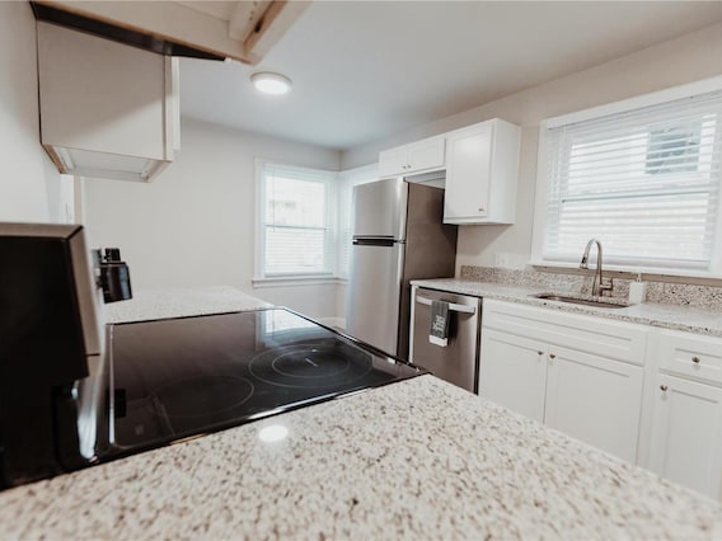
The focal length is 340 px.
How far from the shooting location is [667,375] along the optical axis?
1.53 metres

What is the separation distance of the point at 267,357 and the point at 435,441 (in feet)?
1.74

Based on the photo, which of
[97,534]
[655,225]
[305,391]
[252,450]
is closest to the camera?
[97,534]

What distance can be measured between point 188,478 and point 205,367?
0.43 meters

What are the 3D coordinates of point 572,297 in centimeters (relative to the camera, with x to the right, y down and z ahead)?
(143, 19, 235)

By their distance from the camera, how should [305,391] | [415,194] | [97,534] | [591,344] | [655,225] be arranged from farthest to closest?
[415,194] → [655,225] → [591,344] → [305,391] → [97,534]

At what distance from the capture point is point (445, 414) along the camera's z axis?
597 mm

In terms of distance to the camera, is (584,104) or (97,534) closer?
(97,534)

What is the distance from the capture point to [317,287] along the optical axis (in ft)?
14.9

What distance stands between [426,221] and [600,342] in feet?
5.26

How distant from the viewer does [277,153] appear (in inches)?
161

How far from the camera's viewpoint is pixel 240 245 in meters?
3.91

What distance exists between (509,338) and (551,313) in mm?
307

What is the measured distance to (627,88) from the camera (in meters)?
2.21

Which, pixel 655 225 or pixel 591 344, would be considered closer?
pixel 591 344

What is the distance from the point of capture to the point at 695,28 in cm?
193

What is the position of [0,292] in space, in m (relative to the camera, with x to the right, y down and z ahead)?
(-0.40, 0.03, 0.38)

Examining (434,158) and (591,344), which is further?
(434,158)

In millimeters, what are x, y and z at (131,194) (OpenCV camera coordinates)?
(-2219, -729, 3256)

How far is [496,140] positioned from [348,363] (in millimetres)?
2357

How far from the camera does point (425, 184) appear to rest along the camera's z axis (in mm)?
3045

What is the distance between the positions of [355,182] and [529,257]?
244cm

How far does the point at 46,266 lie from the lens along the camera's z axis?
38cm
